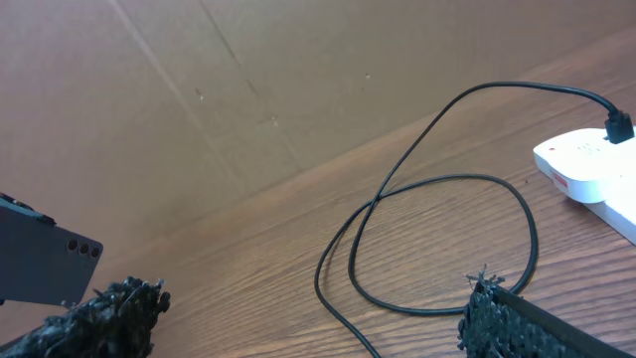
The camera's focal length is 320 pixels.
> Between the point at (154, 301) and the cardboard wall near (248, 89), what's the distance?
About 552 mm.
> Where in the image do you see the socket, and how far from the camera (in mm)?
(591, 174), 244 mm
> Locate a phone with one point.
I don't see any phone in this image.
